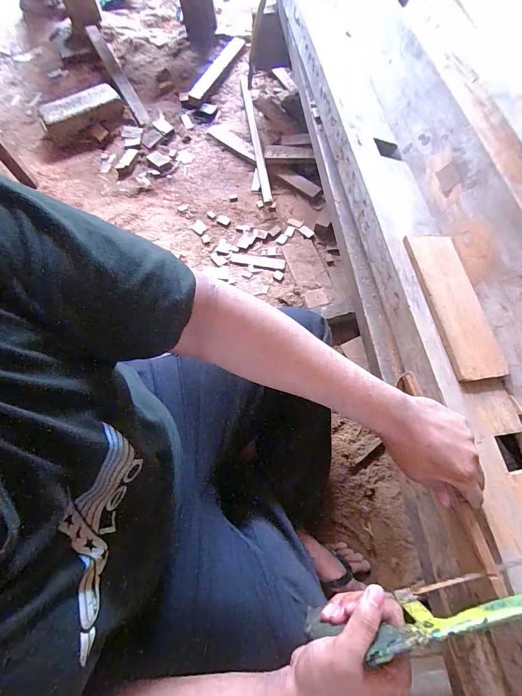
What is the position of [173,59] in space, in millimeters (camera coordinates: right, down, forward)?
(-375, -1244, 1445)

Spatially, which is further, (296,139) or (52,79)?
(52,79)

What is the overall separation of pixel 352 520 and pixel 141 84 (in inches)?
67.39

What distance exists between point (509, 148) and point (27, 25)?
7.127 ft

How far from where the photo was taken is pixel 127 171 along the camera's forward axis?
1158 millimetres

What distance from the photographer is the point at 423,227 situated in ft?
2.042

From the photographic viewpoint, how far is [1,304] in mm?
202

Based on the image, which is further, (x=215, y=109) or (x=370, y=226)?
(x=215, y=109)

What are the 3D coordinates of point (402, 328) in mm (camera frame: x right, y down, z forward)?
(223, -30, 526)

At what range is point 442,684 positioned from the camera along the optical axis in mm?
460

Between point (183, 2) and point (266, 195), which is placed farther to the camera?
point (183, 2)

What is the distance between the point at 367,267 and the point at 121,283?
0.472 metres

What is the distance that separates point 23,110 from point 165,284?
1641 mm

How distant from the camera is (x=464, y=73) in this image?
69.0cm

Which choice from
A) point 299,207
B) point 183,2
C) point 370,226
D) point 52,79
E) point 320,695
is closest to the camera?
point 320,695

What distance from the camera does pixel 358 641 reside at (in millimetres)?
263

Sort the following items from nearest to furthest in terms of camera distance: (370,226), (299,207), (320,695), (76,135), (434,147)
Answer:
(320,695)
(370,226)
(434,147)
(299,207)
(76,135)

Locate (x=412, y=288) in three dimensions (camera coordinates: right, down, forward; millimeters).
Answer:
(238, -93, 527)

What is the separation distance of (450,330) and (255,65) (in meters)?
1.314

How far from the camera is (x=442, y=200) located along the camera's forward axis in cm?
63.7

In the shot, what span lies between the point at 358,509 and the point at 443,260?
0.529 meters

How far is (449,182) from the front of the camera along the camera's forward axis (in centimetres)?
62.9

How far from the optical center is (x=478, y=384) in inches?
19.65
